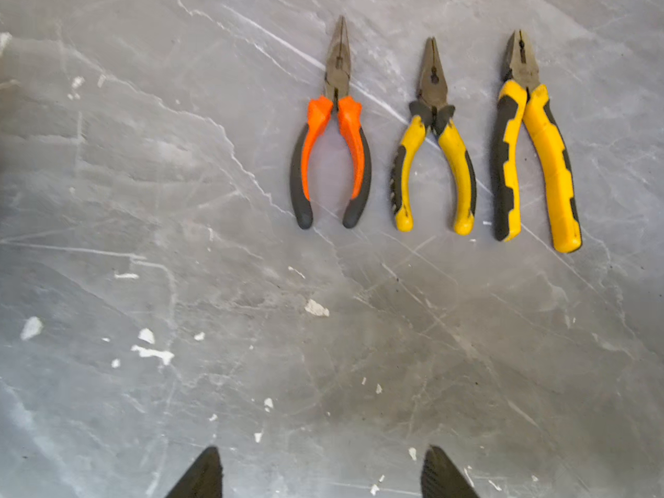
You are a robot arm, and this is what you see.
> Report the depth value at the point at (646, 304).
24.9 cm
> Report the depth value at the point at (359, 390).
20.9 cm
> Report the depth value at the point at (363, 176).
24.1 cm
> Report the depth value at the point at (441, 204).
25.9 cm
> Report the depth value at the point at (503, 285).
24.3 cm
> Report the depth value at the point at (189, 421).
19.2 cm
